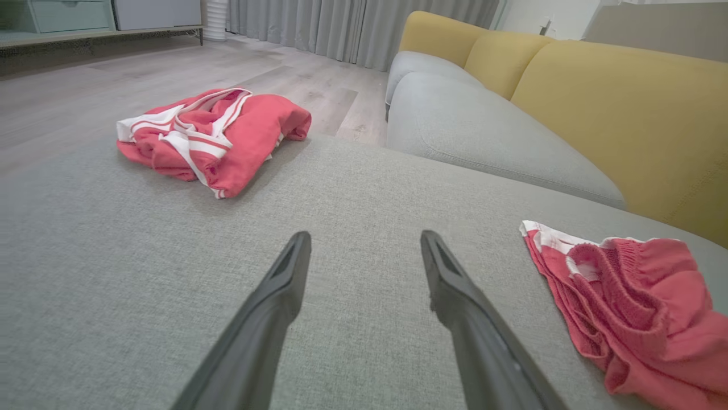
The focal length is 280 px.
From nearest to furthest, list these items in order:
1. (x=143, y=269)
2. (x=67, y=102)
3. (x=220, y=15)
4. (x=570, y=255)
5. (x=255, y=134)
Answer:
(x=143, y=269)
(x=570, y=255)
(x=255, y=134)
(x=67, y=102)
(x=220, y=15)

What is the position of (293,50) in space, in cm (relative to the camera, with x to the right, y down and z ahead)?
(-83.0, -192.3, 316.9)

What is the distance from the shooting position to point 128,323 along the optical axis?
0.156m

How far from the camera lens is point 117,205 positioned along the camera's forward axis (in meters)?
0.220

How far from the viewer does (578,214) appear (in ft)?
1.237

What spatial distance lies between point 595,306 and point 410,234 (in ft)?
0.505

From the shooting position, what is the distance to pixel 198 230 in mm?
215

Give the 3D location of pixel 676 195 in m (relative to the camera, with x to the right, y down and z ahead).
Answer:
(0.712, -0.051, 0.601)

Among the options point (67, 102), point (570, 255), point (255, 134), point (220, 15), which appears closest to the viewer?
point (570, 255)

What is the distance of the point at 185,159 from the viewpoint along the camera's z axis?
247 mm

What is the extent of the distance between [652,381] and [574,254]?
102 mm

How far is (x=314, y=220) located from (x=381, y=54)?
3633 mm

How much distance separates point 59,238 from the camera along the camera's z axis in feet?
0.610

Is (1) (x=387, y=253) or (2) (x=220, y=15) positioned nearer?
(1) (x=387, y=253)

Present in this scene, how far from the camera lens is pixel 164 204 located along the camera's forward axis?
23.1 centimetres

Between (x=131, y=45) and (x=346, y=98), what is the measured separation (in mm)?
1645

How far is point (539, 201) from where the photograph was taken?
15.08 inches

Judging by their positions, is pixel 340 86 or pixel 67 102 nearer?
pixel 67 102

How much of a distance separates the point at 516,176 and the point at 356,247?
52.7 cm

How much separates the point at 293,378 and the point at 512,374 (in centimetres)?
13.2

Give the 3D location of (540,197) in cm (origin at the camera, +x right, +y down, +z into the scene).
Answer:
(25.5, -2.9, 40.1)

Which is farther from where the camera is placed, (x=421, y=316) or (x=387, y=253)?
(x=387, y=253)

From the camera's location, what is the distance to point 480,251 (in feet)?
0.852
